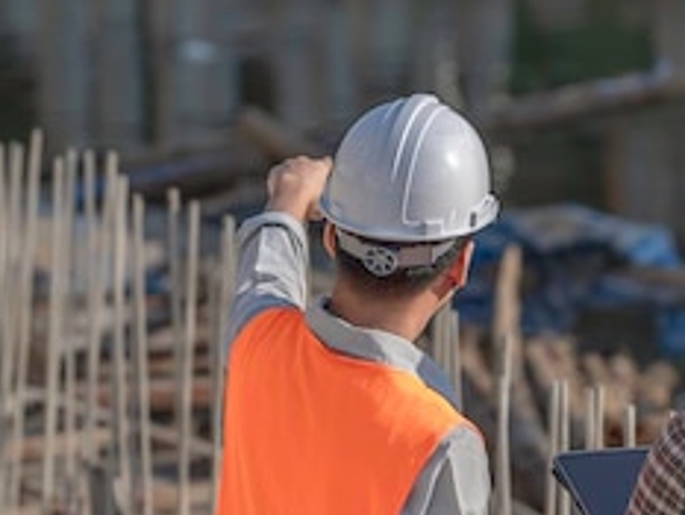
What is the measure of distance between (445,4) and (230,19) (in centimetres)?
175

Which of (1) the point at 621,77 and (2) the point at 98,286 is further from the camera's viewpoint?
(1) the point at 621,77

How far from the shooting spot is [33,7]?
45333 mm

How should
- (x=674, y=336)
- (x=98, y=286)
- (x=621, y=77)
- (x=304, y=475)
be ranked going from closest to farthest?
(x=304, y=475)
(x=98, y=286)
(x=674, y=336)
(x=621, y=77)

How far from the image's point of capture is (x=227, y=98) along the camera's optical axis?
3765 centimetres

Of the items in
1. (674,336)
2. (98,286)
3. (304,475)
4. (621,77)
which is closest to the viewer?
(304,475)

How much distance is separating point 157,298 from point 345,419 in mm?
14545

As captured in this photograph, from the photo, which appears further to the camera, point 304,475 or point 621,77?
point 621,77

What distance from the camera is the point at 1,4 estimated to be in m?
45.5

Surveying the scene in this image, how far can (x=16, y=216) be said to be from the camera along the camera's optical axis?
1404 centimetres

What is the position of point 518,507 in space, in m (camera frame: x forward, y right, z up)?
(17.48, 0.52, -0.74)

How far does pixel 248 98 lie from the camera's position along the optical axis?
3765 cm

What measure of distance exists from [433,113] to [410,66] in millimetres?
31449

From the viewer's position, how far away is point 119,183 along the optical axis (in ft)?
42.4

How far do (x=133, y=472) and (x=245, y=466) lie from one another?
18.4ft

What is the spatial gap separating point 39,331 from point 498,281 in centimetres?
388

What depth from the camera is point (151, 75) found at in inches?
1542

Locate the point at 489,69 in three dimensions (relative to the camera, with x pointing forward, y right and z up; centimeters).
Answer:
(3915, 97, 124)

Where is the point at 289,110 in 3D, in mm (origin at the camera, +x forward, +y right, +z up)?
(36456, -325, 904)

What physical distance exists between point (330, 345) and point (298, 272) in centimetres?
70

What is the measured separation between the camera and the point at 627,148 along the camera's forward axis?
1322 inches

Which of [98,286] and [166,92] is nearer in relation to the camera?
[98,286]

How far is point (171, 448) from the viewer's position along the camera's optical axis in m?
18.4
